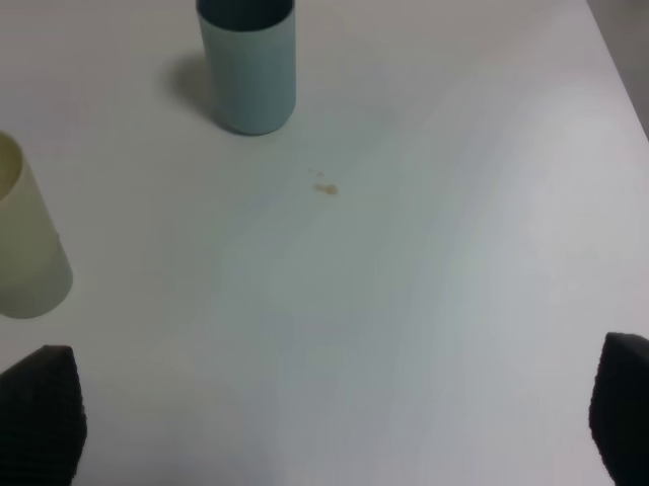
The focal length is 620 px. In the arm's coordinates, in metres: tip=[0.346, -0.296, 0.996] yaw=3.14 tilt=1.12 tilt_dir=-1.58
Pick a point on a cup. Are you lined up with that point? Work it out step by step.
Cup: pixel (248, 34)
Going straight down, the gripper lands: below the image
Error right in the image ≈ -0.043 m
Error up in the image ≈ 0.321 m
Image right, in the arm's axes = (cos(yaw), sin(yaw)) = (cos(3.14), sin(3.14)) = (-1.000, 0.002)
Image up, in the arm's axes = (-sin(yaw), cos(yaw)) = (-0.002, -1.000)
Move = error right × image right + error up × image up = -0.043 × (-1.000, 0.002) + 0.321 × (-0.002, -1.000) = (0.042, -0.321) m
Target = tip + move = (0.346, -0.296) + (0.042, -0.321) = (0.388, -0.617) m
Length of the move = √(0.042² + (-0.321)²) = 0.324 m
Lined up (within 0.02 m)? 0.324 ≥ 0.02, so no
